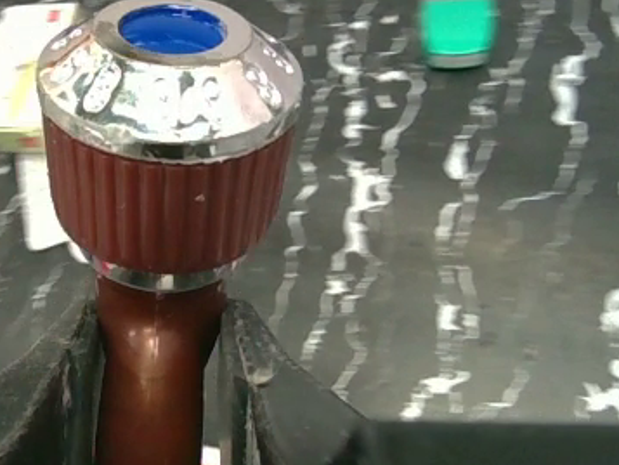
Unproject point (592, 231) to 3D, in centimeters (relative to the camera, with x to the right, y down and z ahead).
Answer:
(15.7, 0.0, 45.2)

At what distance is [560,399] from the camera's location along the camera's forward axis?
16.39 inches

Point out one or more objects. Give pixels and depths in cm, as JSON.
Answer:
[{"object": "brown faucet", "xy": [169, 177], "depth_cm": 9.6}]

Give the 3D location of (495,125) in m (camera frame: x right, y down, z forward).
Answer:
(0.112, -0.066, 0.488)

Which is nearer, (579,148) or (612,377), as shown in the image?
(612,377)

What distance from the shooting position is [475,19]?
498 millimetres

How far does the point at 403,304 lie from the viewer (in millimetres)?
447

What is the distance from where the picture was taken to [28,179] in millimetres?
511

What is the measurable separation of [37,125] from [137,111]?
1.380ft

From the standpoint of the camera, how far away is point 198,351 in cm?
12.5

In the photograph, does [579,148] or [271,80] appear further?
[579,148]

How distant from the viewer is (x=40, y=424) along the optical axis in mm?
82

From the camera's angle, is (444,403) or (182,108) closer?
(182,108)

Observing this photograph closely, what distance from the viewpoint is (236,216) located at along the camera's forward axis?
10.6cm

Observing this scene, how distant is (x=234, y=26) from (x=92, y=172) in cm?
2.9

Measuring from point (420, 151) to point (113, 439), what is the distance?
386 millimetres

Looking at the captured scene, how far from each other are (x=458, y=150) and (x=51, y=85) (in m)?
0.410

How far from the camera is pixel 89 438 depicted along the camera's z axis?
11.5cm
